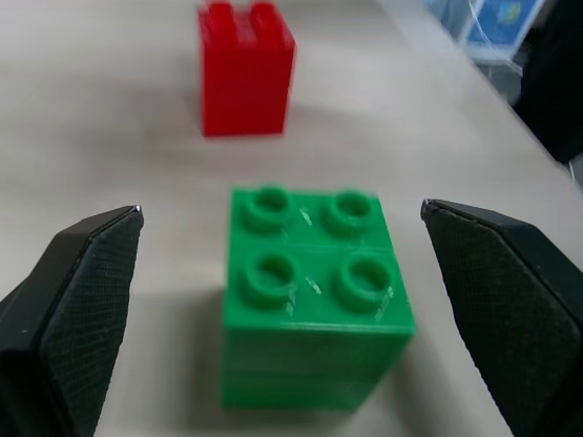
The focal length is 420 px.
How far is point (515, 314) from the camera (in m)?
0.07
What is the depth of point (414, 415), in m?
0.10
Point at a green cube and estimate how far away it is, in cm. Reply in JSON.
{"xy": [317, 315], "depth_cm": 7.7}
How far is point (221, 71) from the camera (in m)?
0.15
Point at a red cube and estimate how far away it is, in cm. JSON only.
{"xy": [248, 48], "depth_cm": 14.8}
